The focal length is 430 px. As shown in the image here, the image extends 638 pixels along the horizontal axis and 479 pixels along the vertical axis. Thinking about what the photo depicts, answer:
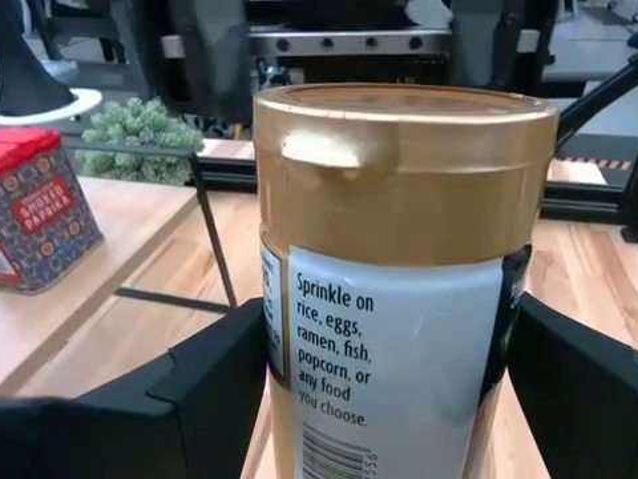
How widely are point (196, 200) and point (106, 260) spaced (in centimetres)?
9.3

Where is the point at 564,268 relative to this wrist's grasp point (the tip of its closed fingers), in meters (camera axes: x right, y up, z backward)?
(0.265, -0.013, -0.367)

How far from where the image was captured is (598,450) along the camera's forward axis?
64 millimetres

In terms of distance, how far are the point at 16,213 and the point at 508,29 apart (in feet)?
0.882

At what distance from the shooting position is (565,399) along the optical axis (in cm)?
7.3

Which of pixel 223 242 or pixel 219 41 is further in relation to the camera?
pixel 223 242

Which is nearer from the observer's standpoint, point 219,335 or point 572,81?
point 219,335

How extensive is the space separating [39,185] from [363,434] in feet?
0.855

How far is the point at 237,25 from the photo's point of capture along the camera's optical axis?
172mm

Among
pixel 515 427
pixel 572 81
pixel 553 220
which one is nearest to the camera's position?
pixel 515 427

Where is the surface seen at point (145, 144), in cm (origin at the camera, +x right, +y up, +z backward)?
(-21.6, 11.9, -55.3)

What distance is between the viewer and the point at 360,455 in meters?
0.082

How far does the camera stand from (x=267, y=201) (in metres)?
0.076

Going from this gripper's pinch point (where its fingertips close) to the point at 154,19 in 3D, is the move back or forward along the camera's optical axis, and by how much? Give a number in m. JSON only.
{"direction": "forward", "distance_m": 0.084}

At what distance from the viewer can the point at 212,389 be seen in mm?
71

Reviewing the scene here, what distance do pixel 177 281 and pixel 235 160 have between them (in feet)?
0.881

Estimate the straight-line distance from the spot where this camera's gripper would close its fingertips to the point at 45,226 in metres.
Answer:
0.245

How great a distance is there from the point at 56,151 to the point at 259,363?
244mm

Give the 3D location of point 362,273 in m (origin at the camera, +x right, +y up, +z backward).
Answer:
(0.007, -0.005, -0.069)

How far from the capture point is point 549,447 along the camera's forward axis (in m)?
0.079

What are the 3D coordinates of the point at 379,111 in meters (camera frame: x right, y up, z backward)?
(0.009, 0.018, -0.062)

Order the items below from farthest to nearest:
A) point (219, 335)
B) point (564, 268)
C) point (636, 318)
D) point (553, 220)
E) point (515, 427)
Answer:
point (553, 220)
point (564, 268)
point (636, 318)
point (515, 427)
point (219, 335)

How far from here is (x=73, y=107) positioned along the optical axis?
1698mm

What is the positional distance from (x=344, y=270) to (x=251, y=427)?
43 mm

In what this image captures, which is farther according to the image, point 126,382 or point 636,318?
point 636,318

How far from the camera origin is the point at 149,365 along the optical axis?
7.1cm

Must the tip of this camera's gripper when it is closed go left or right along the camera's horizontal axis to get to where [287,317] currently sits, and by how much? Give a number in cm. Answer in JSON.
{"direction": "left", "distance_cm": 2.4}
